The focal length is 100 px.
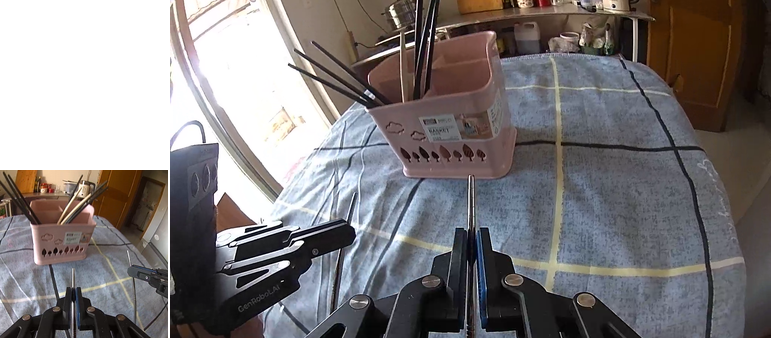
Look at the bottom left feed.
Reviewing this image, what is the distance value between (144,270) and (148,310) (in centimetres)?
16.1

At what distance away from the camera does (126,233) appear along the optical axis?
254.4cm

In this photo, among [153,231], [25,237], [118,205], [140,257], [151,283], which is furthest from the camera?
[153,231]

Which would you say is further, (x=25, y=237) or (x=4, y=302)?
(x=25, y=237)

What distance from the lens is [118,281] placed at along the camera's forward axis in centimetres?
24.7

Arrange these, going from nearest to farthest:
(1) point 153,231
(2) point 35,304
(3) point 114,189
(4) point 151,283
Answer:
(4) point 151,283
(2) point 35,304
(3) point 114,189
(1) point 153,231

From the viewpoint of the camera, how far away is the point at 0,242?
9.42 inches

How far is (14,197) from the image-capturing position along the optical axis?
0.102 m

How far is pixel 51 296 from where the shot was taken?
0.573 feet

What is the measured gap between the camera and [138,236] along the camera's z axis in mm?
2794

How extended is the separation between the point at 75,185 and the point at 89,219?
1257mm

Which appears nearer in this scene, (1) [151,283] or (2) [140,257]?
(1) [151,283]

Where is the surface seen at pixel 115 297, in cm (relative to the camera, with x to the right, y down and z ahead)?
(7.8, 10.1, 20.8)

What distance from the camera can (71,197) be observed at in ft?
0.638

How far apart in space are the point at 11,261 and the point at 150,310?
40.8 cm

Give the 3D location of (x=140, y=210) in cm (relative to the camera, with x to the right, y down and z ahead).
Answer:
(205.1, -161.3, 282.1)

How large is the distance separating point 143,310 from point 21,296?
0.299m

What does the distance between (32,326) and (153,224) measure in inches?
116.52

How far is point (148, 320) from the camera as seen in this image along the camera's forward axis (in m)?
0.171

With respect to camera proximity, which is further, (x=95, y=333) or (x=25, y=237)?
(x=25, y=237)

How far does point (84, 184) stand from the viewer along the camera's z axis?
990 mm

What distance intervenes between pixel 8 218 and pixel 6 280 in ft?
1.281

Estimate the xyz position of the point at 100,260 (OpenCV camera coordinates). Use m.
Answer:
(0.048, 0.020, 0.287)
